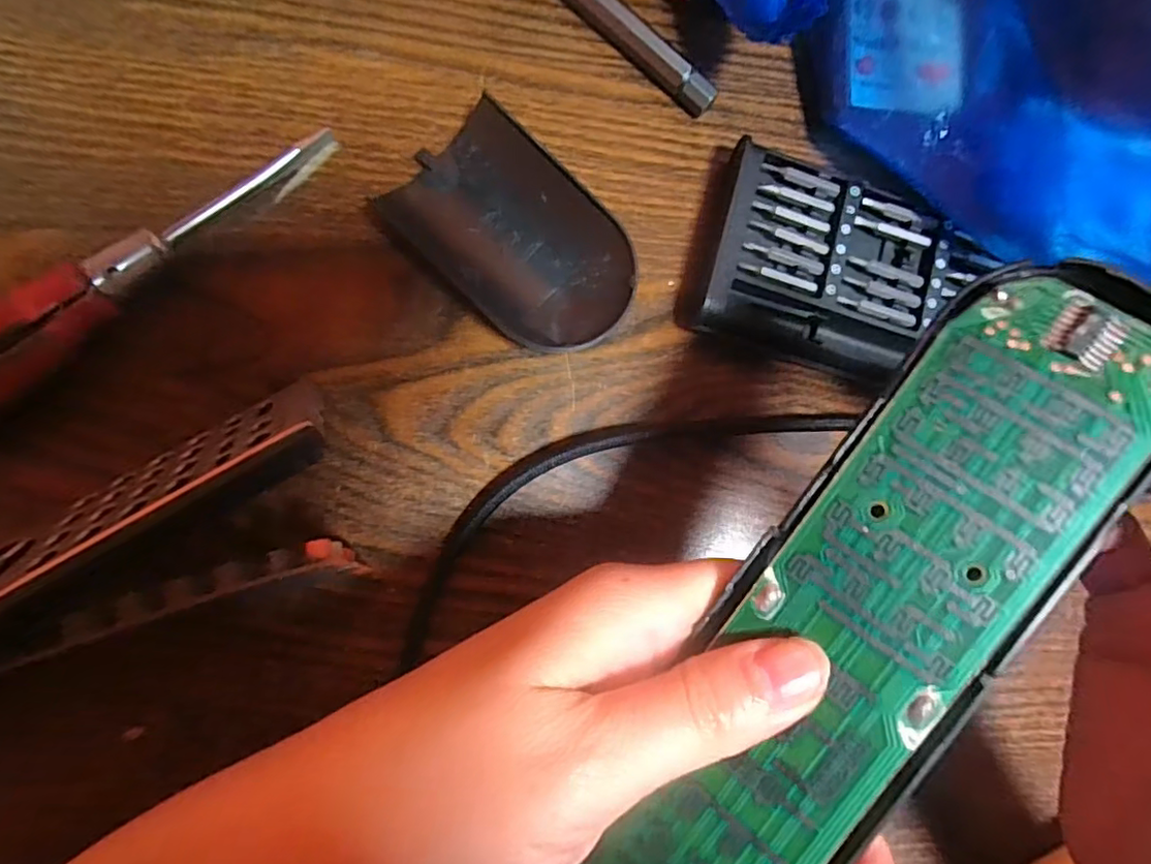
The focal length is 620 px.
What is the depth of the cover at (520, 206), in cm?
19.2
